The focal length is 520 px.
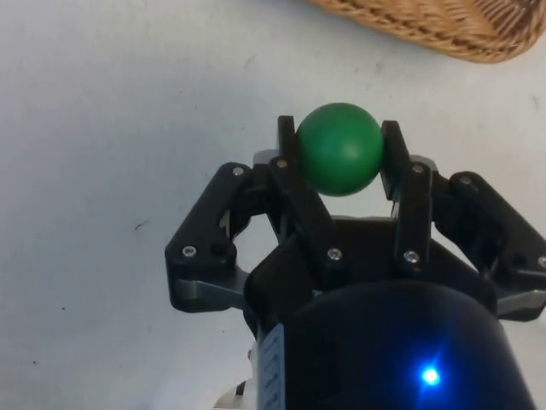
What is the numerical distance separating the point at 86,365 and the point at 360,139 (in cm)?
46.6

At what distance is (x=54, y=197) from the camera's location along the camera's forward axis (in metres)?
0.445

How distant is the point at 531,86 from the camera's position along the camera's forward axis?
0.407m

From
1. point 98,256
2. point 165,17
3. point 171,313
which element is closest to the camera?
point 165,17

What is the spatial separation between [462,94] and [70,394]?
0.502 metres

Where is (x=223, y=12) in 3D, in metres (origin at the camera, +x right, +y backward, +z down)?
(-0.036, -0.370, -0.143)

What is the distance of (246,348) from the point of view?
55.0 cm

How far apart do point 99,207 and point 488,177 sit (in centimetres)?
33.7

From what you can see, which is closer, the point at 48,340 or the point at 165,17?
the point at 165,17

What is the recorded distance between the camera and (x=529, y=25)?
1.032 feet

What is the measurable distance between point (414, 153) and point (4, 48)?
324 mm

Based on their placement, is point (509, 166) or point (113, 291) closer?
point (509, 166)

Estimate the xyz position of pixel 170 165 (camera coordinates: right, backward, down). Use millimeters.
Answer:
(-87, -432, -41)

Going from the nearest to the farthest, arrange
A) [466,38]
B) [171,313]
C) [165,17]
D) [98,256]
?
[466,38], [165,17], [98,256], [171,313]

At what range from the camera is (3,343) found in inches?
21.01

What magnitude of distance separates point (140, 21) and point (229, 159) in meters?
0.123

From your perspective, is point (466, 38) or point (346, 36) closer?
point (466, 38)

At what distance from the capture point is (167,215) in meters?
0.459

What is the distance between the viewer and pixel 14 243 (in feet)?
1.538

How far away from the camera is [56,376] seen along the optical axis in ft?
1.841

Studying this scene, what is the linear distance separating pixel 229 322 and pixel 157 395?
0.445ft

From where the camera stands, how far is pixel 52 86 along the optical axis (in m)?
0.394

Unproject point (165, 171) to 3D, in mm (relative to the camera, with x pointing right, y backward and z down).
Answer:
(-92, -435, -36)
